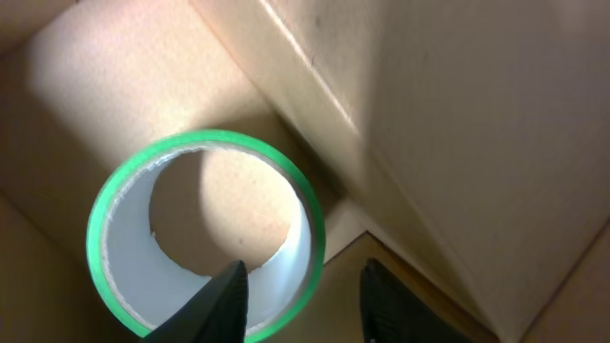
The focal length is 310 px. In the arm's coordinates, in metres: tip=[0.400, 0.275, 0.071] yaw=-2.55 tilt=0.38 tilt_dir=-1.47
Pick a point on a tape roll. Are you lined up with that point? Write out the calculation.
Tape roll: at (145, 285)
Going straight down, the gripper lands at: (276, 219)
Error right in the image: about -0.060 m
Error up in the image: about -0.019 m
Image right, in the arm's axes = (cos(yaw), sin(yaw)) = (cos(-2.55), sin(-2.55)) = (-0.830, -0.558)
Image up, in the arm's axes = (-sin(yaw), cos(yaw)) = (0.558, -0.830)
Move = error right * image right + error up * image up = -0.060 * (-0.830, -0.558) + (-0.019) * (0.558, -0.830) = (0.039, 0.049) m
New position = tip + move = (0.400, 0.275) + (0.039, 0.049) = (0.439, 0.324) m
Distance to move = sqrt(0.039^2 + 0.049^2) = 0.063 m
Lined up (within 0.02 m)? 0.063 >= 0.02, so no
